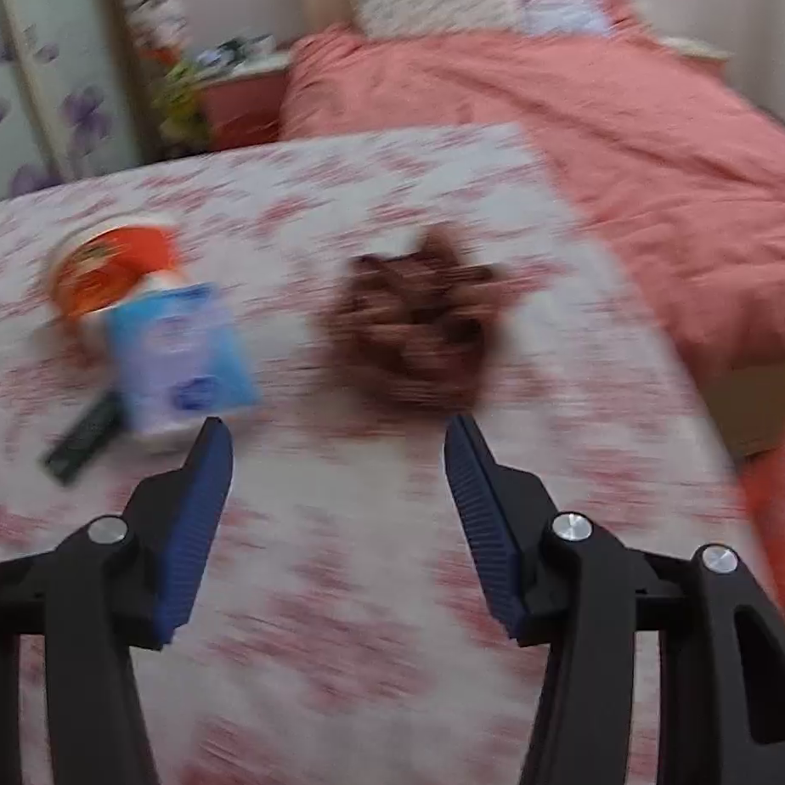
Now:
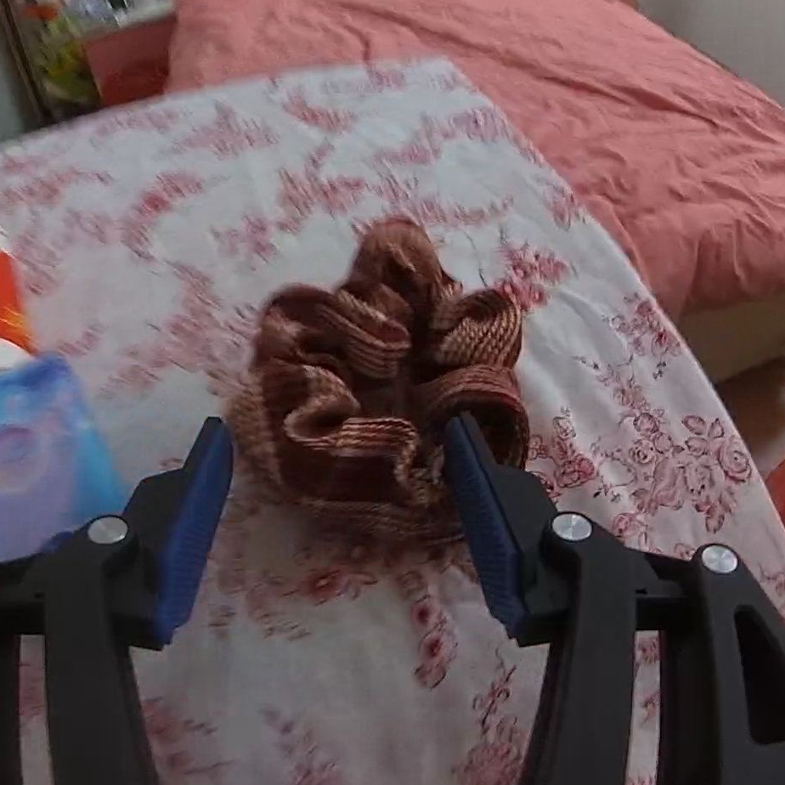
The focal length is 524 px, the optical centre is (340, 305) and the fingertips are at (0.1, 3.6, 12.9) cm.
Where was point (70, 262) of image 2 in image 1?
[209, 246]
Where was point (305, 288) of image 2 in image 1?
[374, 255]
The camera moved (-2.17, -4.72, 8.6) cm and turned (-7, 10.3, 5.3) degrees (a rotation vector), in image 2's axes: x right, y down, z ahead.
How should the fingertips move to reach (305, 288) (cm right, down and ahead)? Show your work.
Match in image 1: (374, 255)
Lens distortion: small
Corrected for the turn = (374, 255) rotated by (7, -10.3, -5.3) degrees = (271, 190)
Shift in y = 190 - 288 = -98 px
Pixels from centre = 190 - 305 = -115 px
Depth = (focal length * move down - pixels from centre * move ahead) / shift = (524 * (-4.72) - (-115) * 8.6) / (-98) = (-2473.28 - (-989)) / (-98) = -1484.28 / (-98) = 15.1 cm
Right of the camera = (x - centre x) * depth / focal length = (305 - 340) * 15.1 / 524 = -1.0 cm
Down from the camera = (y - centre y) * depth / focal length = (288 - 305) * 15.1 / 524 = -0.5 cm
From the fingertips = (right, down, depth) - fingertips = (-1.0, -0.5, 15.1) - (0.1, 3.6, 12.9) = (-1.1, -4.1, 2.2) cm
If I closed now, would that point be between the fingertips? no
